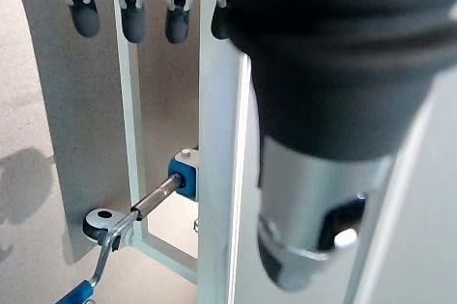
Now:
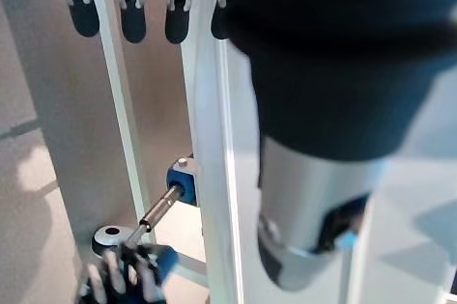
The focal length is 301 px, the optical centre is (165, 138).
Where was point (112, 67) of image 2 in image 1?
[123, 45]
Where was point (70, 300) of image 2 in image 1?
[54, 277]
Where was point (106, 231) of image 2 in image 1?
[99, 213]
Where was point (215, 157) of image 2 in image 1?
[221, 150]
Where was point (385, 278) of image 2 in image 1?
[386, 296]
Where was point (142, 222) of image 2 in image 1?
[133, 209]
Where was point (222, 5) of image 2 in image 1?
on the gripper
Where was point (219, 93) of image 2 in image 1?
[234, 80]
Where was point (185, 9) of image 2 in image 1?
on the gripper
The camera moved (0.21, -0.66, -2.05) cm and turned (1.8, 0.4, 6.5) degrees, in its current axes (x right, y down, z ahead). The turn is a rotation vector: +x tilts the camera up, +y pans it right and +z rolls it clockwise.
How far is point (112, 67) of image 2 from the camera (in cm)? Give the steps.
In image 1: (123, 45)
Lens distortion: small
Corrected for the turn = (123, 45) rotated by (-1.8, -0.4, -6.5) degrees = (112, 61)
Disparity in y = 61 - 67 = -6 px, too small to triangulate
Depth by eye ~ 58.8 cm
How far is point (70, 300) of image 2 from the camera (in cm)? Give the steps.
In image 1: (54, 277)
Lens distortion: small
Corrected for the turn = (54, 277) rotated by (-1.8, -0.4, -6.5) degrees = (67, 301)
Disparity in x = 67 - 70 = -3 px, too small to triangulate
Depth by eye ~ 86.2 cm
